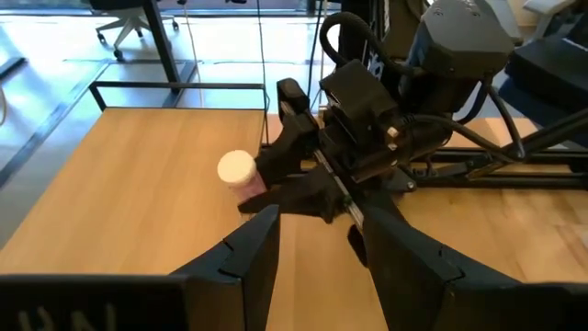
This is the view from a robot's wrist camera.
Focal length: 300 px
The pale bluish-white cap is roughly 0.025 m across.
Looking through the camera, the pale bluish-white cap is about 0.216 m away.
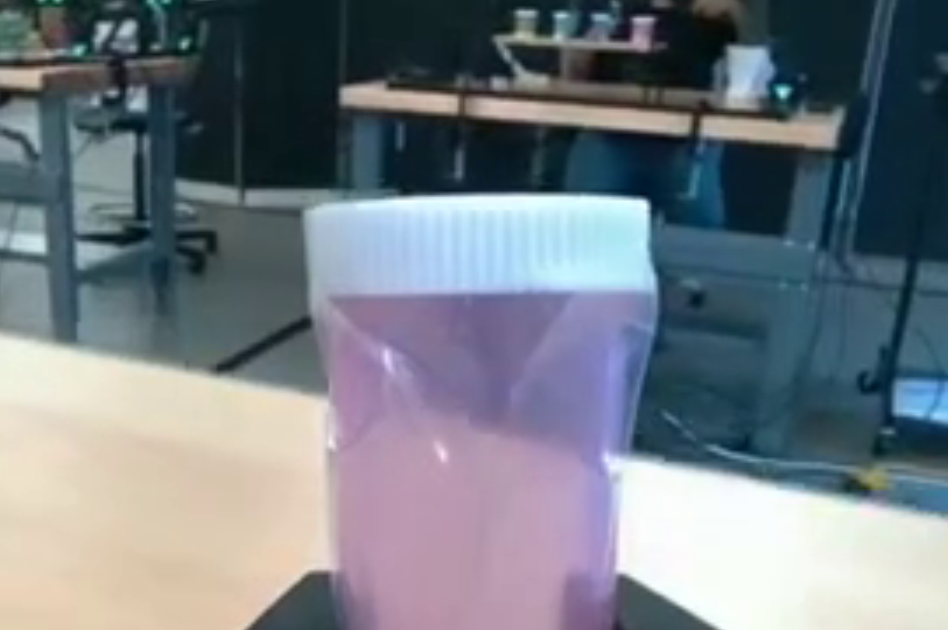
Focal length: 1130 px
Looking through the camera, the pink bottle is about 0.079 m away.
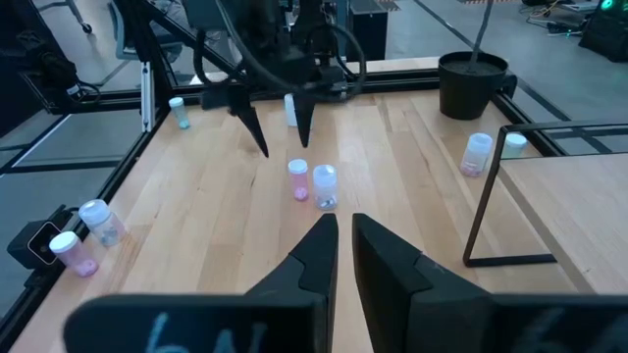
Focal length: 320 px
Looking through the camera, the small pink medicine bottle at (66, 245) is about 0.367 m away.
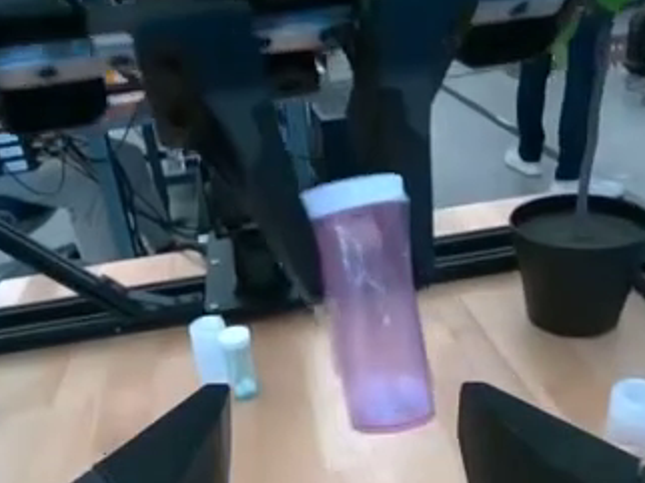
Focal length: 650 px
Looking through the camera, the pink bottle is about 0.157 m away.
